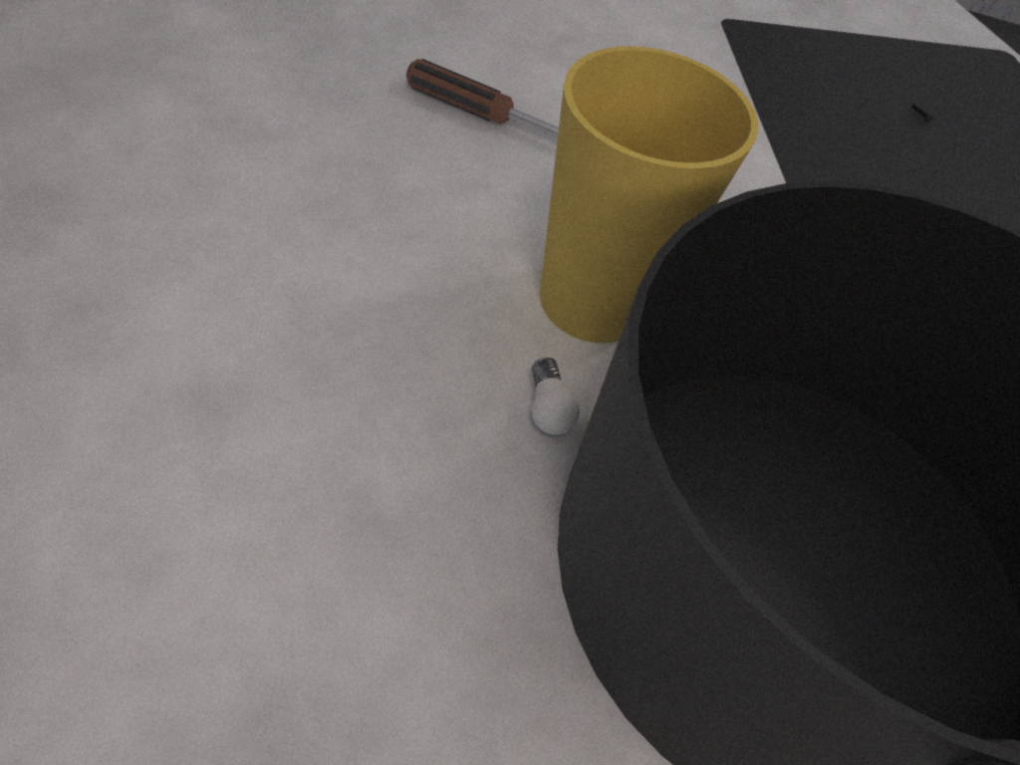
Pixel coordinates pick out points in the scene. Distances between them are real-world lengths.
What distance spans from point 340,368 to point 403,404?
1.32 inches

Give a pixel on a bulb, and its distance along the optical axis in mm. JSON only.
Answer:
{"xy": [552, 399], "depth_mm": 334}

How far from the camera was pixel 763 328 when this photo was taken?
1.153 ft

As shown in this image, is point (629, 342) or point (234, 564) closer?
point (629, 342)

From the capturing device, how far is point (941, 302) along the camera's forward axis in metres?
0.321

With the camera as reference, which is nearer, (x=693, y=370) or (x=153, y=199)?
(x=693, y=370)

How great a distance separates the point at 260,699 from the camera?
266 millimetres

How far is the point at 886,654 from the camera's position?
30.5cm

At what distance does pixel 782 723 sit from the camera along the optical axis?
0.209 m

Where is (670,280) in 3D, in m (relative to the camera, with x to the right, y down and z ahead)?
(0.057, -0.036, 0.284)

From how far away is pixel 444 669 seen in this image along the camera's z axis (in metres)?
0.281

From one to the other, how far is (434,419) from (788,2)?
48.7cm

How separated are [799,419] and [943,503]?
0.230ft

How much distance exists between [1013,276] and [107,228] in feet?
1.275

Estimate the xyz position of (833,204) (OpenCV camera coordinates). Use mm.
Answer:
(120, -66, 298)

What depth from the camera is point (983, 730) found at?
29.3 centimetres

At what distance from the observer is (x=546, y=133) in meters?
0.475

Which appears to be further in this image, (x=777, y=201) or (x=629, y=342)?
(x=777, y=201)
